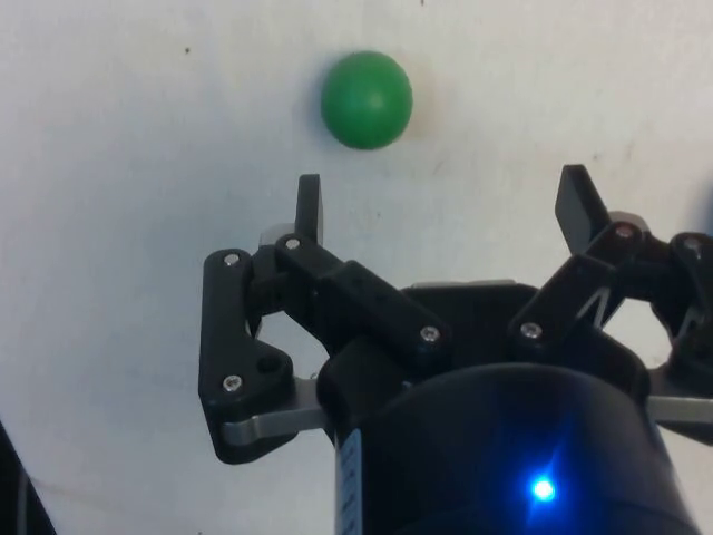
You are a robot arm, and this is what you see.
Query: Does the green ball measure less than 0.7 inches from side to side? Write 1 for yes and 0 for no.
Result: 0
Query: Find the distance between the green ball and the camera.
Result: ~11.8 inches.
